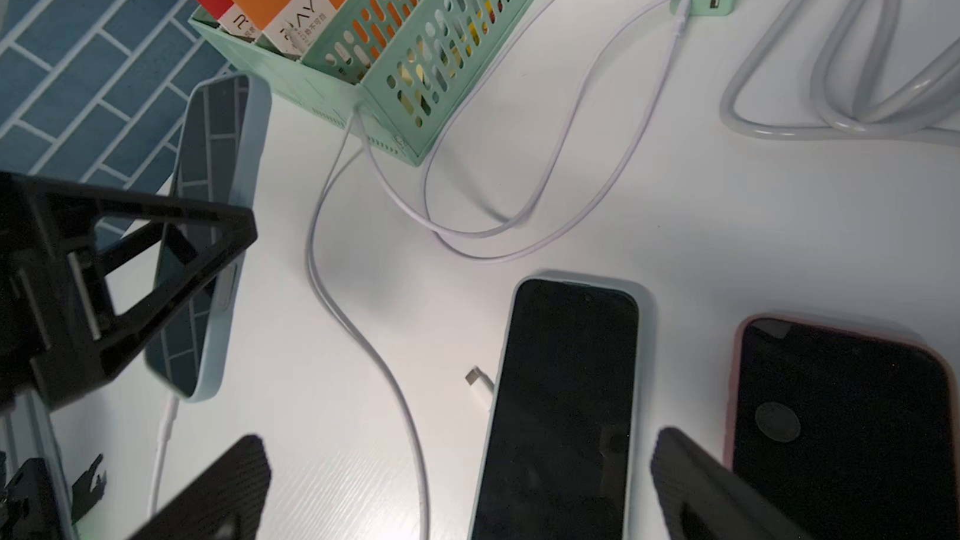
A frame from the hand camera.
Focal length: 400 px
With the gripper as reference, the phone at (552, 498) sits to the right.
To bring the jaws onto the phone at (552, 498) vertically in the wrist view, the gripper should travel 12.2 cm down.
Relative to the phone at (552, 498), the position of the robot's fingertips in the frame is higher.
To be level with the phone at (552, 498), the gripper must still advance 6.1 cm.
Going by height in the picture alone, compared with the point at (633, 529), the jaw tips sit higher.
